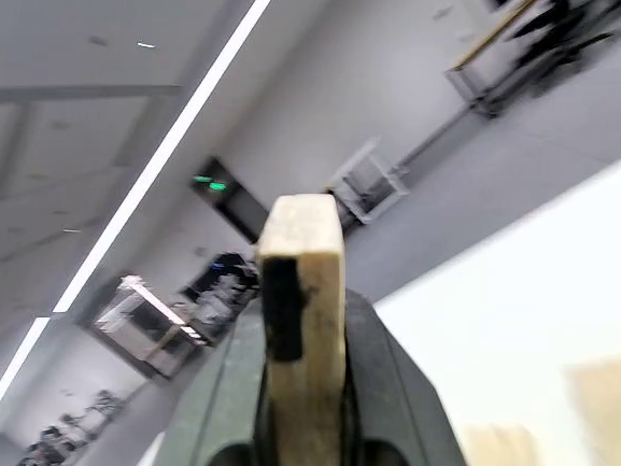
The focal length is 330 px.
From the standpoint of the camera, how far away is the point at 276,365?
59 mm

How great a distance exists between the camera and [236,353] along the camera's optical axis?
0.068m

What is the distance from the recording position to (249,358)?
0.218 feet

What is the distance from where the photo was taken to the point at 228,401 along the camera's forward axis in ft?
0.189

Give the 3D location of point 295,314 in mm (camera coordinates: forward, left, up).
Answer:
(58, 3, -15)

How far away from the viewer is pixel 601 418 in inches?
7.56

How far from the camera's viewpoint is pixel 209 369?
66 millimetres

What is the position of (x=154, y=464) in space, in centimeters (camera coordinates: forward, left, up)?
(5.1, 2.5, -3.7)

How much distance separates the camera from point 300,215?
2.77 inches

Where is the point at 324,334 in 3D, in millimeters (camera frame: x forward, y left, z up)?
(58, -3, -18)

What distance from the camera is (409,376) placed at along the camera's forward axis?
0.063 meters

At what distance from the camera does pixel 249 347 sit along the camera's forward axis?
0.228 ft
